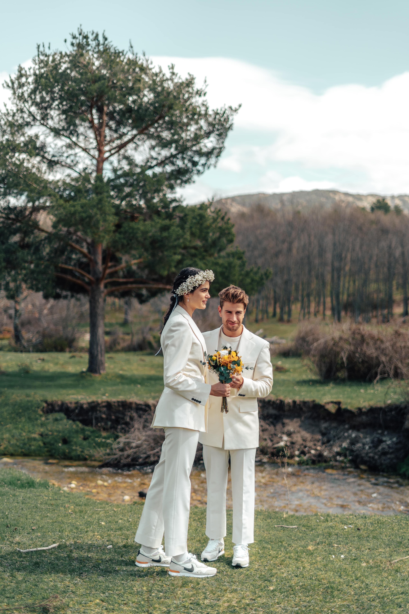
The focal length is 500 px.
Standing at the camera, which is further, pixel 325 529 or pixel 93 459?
pixel 93 459

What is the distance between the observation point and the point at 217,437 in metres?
4.11

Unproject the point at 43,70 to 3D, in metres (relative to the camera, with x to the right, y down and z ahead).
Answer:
(-5.05, -7.42, 15.65)

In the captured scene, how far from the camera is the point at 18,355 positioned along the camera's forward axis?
2288 cm

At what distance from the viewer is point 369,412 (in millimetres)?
12078

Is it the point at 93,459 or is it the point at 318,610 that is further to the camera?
the point at 93,459

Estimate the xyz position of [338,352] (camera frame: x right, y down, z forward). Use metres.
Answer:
(4.26, 1.44, 15.85)

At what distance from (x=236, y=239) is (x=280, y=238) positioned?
5265mm

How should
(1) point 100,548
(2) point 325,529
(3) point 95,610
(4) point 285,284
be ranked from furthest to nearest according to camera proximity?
(4) point 285,284, (2) point 325,529, (1) point 100,548, (3) point 95,610

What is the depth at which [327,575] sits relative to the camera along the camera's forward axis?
4.04 meters

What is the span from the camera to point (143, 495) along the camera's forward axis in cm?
870

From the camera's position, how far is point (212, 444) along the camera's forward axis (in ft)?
13.6

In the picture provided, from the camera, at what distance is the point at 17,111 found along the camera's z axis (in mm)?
15930

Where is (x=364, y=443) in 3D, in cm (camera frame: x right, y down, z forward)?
(371, 317, 1154)

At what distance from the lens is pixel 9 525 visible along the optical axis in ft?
16.4

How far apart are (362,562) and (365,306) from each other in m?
47.7

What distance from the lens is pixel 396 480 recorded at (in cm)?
1033

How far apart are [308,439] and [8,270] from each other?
1044cm

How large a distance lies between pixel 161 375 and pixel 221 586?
15230 millimetres

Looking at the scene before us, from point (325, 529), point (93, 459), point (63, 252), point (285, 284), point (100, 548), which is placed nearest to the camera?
point (100, 548)

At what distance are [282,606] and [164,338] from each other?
2.04 metres

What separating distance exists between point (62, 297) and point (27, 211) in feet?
13.6

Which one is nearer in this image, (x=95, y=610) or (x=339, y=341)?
(x=95, y=610)
